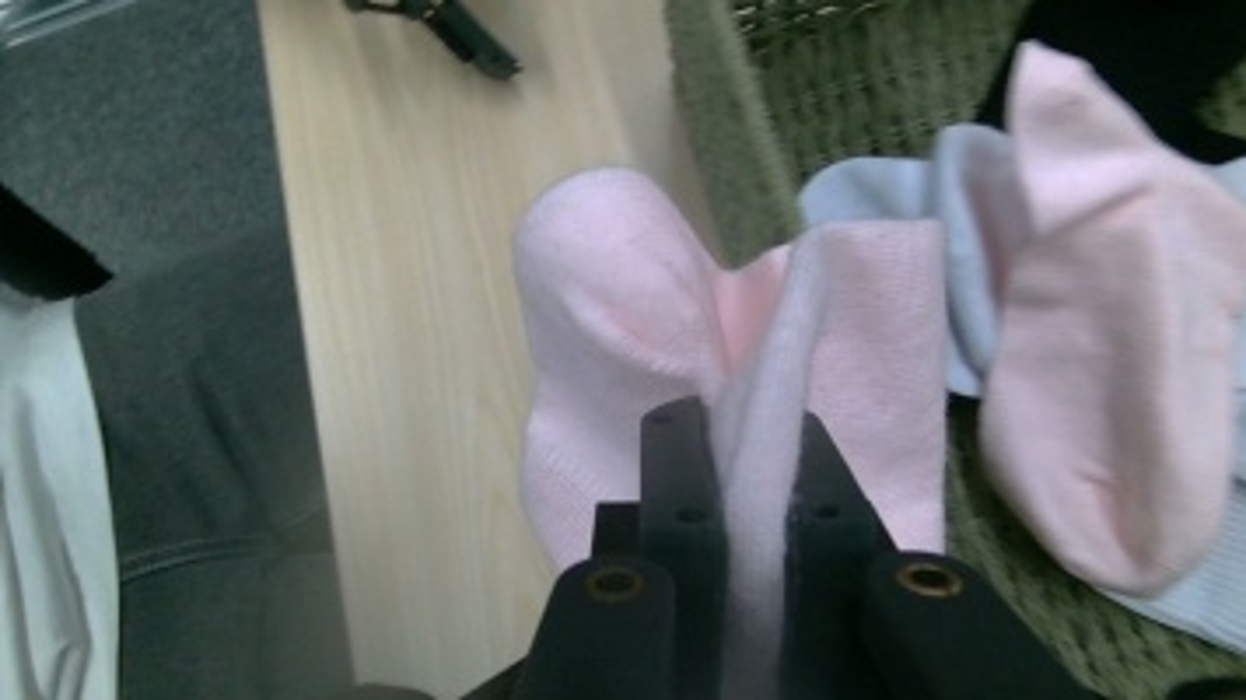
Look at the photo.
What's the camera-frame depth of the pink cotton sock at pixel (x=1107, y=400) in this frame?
The pink cotton sock at pixel (x=1107, y=400) sits about 234 mm away.
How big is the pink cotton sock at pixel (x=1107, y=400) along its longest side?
It measures roughly 138 mm.
